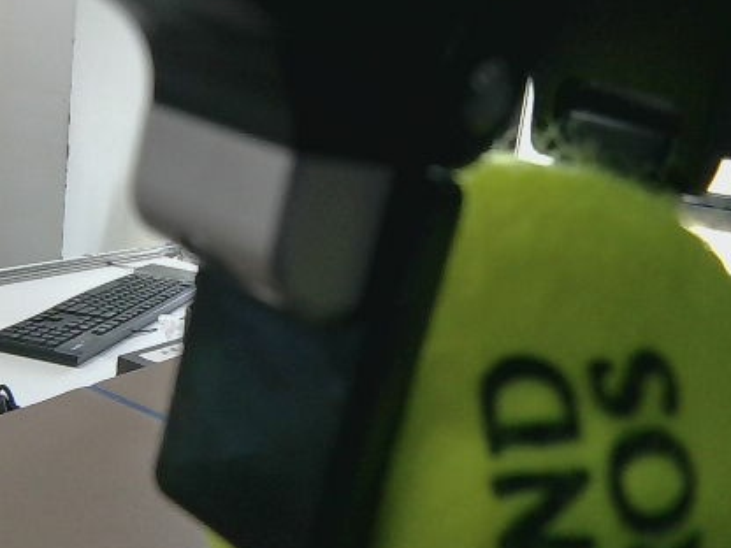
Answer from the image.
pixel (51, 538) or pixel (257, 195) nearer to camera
pixel (257, 195)
